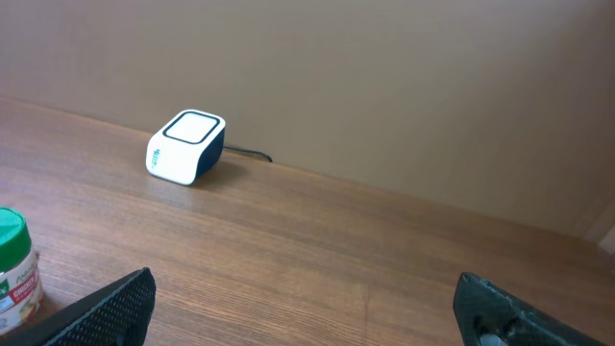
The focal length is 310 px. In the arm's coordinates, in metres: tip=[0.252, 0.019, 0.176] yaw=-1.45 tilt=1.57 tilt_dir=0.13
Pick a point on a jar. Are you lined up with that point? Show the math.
Jar: at (20, 280)
Spot straight below the gripper: below the picture
Offset right in the picture ≈ -0.196 m
Offset up in the picture ≈ 0.110 m
Picture right, in the arm's axes = (cos(yaw), sin(yaw)) = (cos(-1.45), sin(-1.45)) = (0.121, -0.993)
Picture up, in the arm's axes = (-sin(yaw), cos(yaw)) = (0.993, 0.121)
Move = offset right × picture right + offset up × picture up = -0.196 × (0.121, -0.993) + 0.110 × (0.993, 0.121) = (0.086, 0.208) m
Goal = tip + move = (0.252, 0.019) + (0.086, 0.208) = (0.338, 0.227) m
Length of the move = √(0.086² + 0.208²) = 0.225 m
Lined up (within 0.02 m)? 0.225 ≥ 0.02, so no
